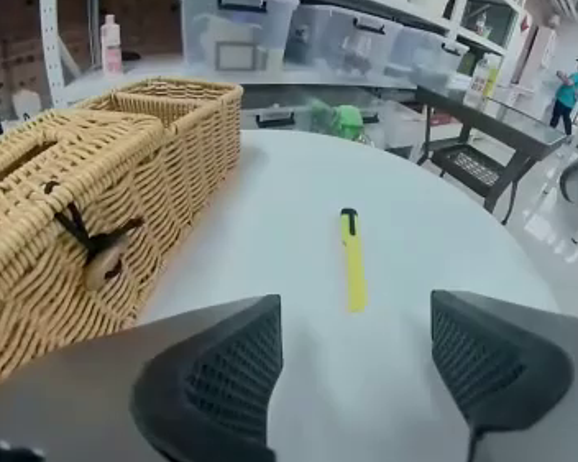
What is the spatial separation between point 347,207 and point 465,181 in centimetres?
103.3

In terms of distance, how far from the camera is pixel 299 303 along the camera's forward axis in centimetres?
17.4

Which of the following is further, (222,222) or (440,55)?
(440,55)

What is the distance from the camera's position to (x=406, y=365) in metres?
0.140

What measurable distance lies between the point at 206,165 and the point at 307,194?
0.341ft

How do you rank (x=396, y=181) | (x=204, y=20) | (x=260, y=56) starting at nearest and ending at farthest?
(x=396, y=181), (x=204, y=20), (x=260, y=56)

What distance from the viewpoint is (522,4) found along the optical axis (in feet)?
2.966

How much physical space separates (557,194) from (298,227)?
9.268 feet

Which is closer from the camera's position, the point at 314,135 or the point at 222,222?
the point at 222,222

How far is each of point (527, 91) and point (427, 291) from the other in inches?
164.22

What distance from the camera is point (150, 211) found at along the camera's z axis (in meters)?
0.152

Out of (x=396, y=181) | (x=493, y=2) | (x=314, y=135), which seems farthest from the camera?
(x=493, y=2)

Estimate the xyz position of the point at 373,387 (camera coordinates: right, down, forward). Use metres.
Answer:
(0.044, 0.094, 0.134)

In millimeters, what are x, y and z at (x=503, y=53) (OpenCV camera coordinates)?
(1806, -1511, 1254)

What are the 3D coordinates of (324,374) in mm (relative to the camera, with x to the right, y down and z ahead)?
(17, 85, 142)

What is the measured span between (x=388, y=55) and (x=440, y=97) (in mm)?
376

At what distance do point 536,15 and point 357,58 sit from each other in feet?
14.422

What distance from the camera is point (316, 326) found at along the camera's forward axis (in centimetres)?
16.3

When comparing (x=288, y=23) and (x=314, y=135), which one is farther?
(x=288, y=23)

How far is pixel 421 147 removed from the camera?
5.368ft

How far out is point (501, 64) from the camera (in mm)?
1380

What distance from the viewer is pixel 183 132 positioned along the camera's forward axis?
0.529ft

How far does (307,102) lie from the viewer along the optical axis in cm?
102.4
